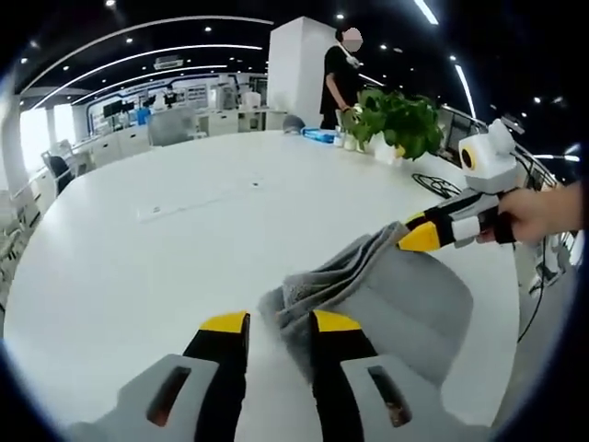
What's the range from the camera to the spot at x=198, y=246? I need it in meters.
~0.235 meters

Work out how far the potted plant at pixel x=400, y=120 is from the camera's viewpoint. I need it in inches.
~19.2 inches

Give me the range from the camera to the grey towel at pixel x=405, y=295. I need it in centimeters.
~14.3 centimeters

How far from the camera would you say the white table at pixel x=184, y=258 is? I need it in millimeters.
~215 millimeters

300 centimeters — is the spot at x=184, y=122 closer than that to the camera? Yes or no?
Yes

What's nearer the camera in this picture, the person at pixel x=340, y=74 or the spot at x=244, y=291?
The spot at x=244, y=291

